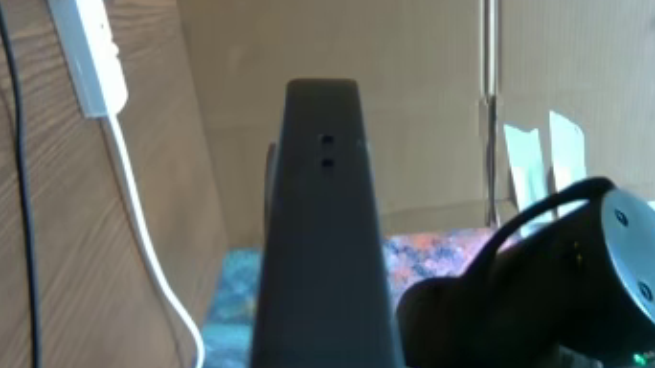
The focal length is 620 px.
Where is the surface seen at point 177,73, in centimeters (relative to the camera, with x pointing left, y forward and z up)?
(20.4, 85.5, 14.8)

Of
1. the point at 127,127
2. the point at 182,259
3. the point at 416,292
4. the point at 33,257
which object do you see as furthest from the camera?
the point at 182,259

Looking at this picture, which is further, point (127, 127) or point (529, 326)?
point (127, 127)

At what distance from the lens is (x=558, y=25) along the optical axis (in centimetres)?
90.5

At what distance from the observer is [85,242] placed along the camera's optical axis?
51.2 centimetres

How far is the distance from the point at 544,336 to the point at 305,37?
2.495 ft

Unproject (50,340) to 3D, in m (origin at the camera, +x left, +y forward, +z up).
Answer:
(0.199, 0.435, -0.112)

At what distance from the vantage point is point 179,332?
2.358ft

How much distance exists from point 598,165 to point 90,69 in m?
0.780

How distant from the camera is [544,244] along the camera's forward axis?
0.696ft

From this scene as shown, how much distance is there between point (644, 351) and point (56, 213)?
0.412 m

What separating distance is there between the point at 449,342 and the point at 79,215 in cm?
37.0

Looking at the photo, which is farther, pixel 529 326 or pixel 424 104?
pixel 424 104

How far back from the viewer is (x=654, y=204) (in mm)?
1017

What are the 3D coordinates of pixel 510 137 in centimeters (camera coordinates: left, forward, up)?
(-28.0, 97.0, 7.0)

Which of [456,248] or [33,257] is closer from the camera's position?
[33,257]

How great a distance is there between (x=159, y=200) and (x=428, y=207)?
0.470 m

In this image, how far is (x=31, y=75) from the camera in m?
0.462

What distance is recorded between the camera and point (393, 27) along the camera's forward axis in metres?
0.906

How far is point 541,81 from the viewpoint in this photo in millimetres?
936

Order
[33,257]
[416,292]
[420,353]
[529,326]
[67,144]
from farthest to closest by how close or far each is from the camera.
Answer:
[67,144]
[33,257]
[416,292]
[420,353]
[529,326]

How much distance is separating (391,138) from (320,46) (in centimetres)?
17.6

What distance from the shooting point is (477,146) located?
977 millimetres
